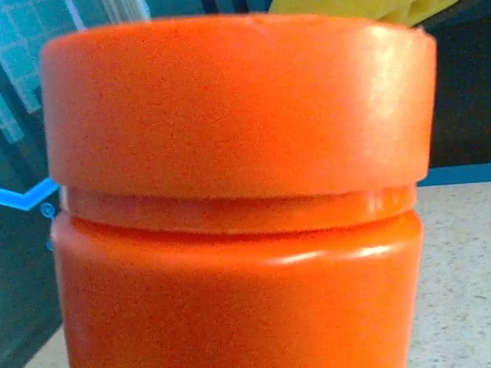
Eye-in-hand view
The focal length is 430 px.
* **true length of the orange cap (cm):** 5
* **the orange plastic cylindrical bottle depth (from camera) (cm):** 4
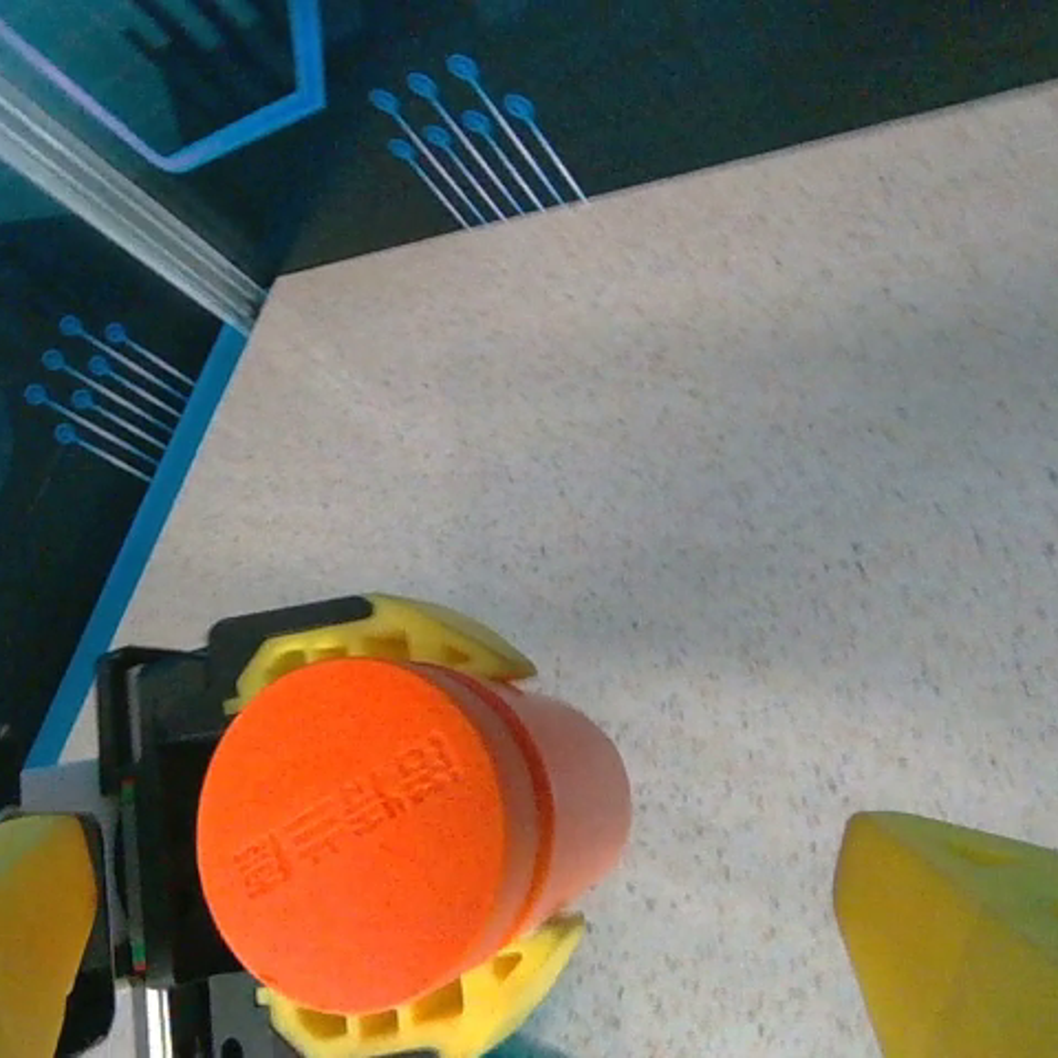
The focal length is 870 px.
* **the orange cap depth (from camera) (cm):** 12
